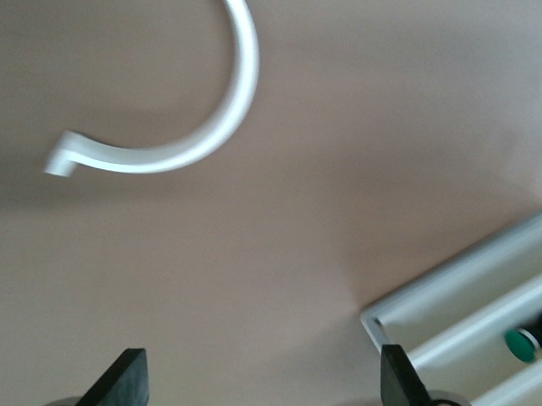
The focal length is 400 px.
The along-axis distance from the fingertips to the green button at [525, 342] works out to 26 cm.
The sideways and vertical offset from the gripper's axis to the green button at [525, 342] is 27 cm right and 11 cm down.
